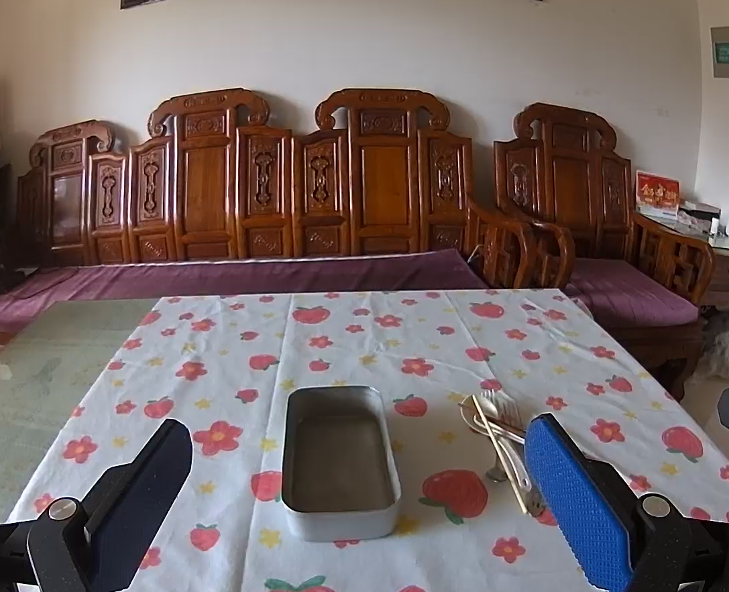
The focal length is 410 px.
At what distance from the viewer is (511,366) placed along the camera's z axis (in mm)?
676

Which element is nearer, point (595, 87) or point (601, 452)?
point (601, 452)

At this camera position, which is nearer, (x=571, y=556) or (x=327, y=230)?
(x=571, y=556)

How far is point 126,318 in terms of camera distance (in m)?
0.827

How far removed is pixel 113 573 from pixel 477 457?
492mm

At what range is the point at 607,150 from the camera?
1522 mm

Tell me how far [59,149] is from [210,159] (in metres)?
0.791

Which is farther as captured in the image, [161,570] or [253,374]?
[253,374]

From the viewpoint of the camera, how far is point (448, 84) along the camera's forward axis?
1.478m

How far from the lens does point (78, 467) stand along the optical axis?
42.2 centimetres

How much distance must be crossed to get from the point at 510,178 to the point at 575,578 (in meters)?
1.507

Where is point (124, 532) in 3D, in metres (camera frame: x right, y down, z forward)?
(-0.052, 0.051, 0.068)

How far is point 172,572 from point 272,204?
4.499ft

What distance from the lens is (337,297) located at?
937 mm

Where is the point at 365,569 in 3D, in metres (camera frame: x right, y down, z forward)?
(0.002, 0.269, 0.342)

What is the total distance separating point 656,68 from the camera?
1.421 m

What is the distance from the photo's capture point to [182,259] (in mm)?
1535

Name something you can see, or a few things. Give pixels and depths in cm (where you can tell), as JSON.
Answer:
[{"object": "empty grey metal tin", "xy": [342, 462], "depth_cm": 48.0}, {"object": "glass-topped table", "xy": [3, 405]}]
